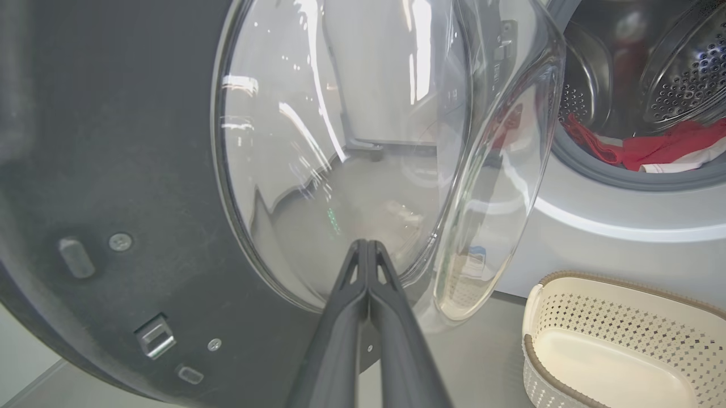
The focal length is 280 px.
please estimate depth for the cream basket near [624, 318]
Roughly 45.8 centimetres
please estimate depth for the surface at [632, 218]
Roughly 40.2 centimetres
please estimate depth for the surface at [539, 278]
Roughly 52.8 centimetres
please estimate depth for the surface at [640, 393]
Roughly 42.5 centimetres
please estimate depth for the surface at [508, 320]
Roughly 58.1 centimetres
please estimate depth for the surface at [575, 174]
Roughly 41.4 centimetres
